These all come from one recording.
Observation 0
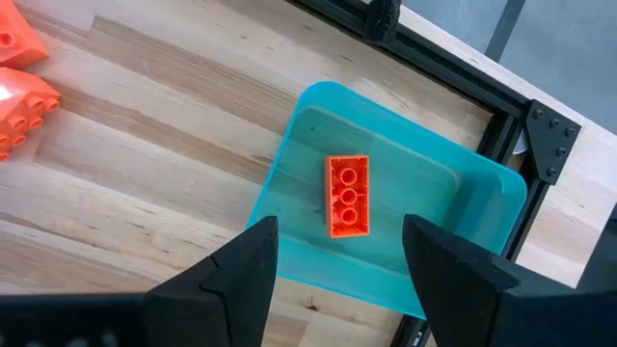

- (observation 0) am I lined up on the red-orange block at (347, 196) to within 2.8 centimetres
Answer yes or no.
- No.
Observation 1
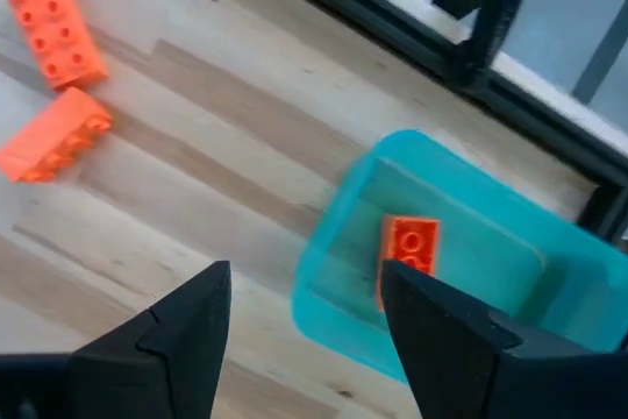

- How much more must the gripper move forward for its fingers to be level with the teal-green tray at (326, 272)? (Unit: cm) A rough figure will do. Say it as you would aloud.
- Fourteen centimetres.
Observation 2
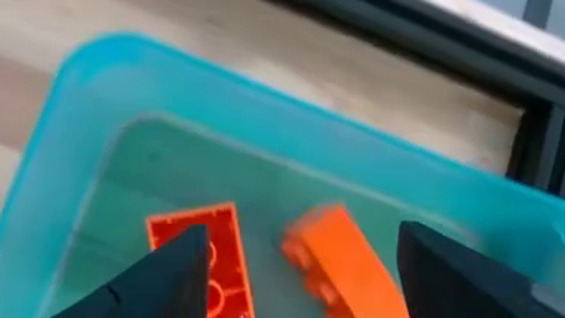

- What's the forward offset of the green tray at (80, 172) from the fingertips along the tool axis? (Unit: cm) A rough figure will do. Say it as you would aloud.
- Seven centimetres.
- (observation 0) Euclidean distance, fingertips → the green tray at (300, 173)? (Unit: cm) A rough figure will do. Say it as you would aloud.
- Sixteen centimetres.
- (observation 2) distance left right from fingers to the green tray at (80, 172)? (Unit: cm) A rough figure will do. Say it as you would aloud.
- Left: eight centimetres.
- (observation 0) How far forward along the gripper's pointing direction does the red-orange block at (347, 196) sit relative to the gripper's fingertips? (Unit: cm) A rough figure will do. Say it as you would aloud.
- Fourteen centimetres.
